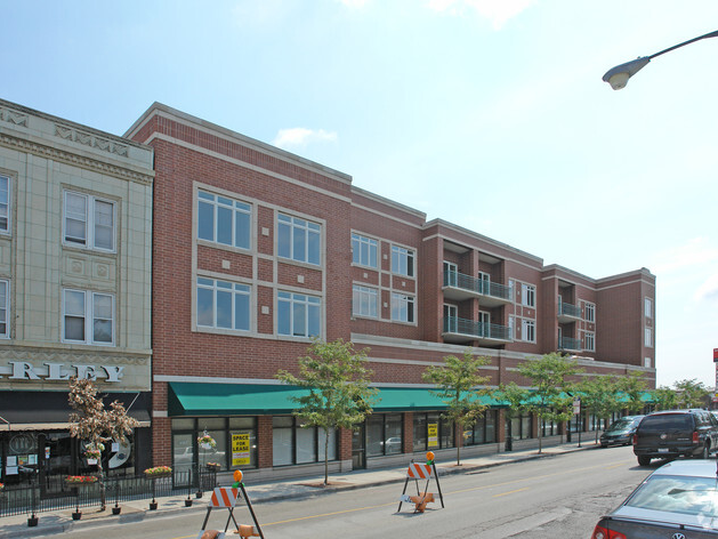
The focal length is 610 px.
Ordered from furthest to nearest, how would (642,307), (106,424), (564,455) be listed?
1. (642,307)
2. (564,455)
3. (106,424)

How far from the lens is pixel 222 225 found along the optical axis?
21.6m

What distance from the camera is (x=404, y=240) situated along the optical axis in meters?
35.5

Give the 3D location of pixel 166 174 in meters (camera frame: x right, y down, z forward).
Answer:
(-6.31, -3.12, 20.08)

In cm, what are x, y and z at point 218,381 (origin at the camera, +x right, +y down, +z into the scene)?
(-465, 373, 2034)

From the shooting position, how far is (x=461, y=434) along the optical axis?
30.5 metres

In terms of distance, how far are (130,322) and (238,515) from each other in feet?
23.4

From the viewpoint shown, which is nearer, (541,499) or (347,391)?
(541,499)

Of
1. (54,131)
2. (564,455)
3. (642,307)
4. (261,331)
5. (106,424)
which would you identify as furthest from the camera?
(642,307)

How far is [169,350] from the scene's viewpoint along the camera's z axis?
19.3 meters

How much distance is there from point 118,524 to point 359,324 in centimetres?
1904

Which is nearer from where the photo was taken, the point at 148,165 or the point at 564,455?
the point at 148,165

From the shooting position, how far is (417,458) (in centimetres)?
2665

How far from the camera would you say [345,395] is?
20173 millimetres

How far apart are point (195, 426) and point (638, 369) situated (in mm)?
43785

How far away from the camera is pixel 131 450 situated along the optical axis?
1807 cm

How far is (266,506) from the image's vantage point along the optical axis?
1615cm

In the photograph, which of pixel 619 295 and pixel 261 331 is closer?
pixel 261 331

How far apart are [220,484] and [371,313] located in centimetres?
1493

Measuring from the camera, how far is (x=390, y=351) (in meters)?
26.7

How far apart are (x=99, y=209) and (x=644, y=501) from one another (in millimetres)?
16741

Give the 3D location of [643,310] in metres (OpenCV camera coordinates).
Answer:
(25.30, 3.61, 54.49)

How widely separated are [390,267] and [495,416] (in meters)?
9.87
